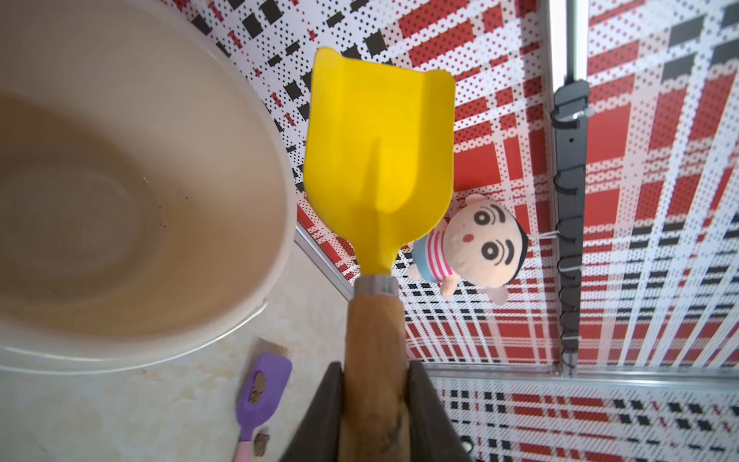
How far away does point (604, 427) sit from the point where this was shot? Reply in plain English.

Looking through the camera, point (604, 427) is about 638 mm away.

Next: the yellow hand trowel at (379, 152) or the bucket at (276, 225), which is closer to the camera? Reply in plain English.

Of the yellow hand trowel at (379, 152) and the bucket at (276, 225), the camera is closer to the yellow hand trowel.

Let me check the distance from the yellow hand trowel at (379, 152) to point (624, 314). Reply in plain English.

From the yellow hand trowel at (379, 152) to point (624, 314) it is 679 mm.

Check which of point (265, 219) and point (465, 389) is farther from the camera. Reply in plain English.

As for point (265, 219) and point (465, 389), the farther away is point (465, 389).

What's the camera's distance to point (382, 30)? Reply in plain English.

The distance between the lens and point (382, 30) is 295 mm.

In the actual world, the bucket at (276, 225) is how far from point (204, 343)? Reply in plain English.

The real-world distance between the bucket at (276, 225) and point (204, 343) is approximately 105 mm.

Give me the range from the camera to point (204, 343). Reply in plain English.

The camera's distance to point (204, 343) comes out to 163 mm.

